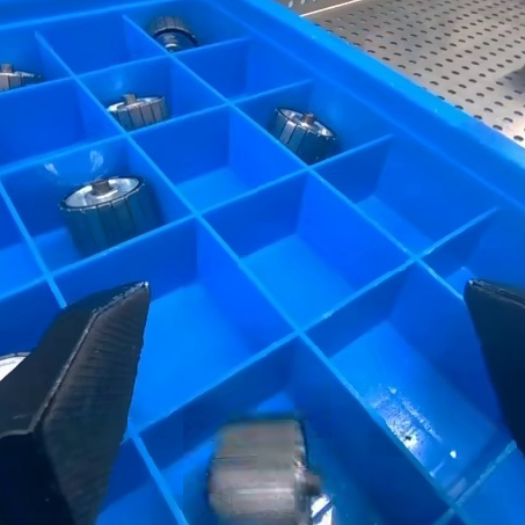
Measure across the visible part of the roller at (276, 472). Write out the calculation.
Real size ≈ 2.8 cm
Endpoints: (208, 472), (314, 472)
Size in the image = 314 - 208 = 106 px
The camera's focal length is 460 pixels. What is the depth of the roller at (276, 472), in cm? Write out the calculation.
Depth = focal length · real size / size in the image = 460 · 2.8 / 106 = 12.2 cm
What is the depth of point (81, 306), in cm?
8.2
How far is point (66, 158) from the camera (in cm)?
18.5
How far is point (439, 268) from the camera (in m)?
0.18
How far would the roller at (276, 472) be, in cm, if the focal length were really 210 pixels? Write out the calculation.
Depth = focal length · real size / size in the image = 210 · 2.8 / 106 = 5.5 cm
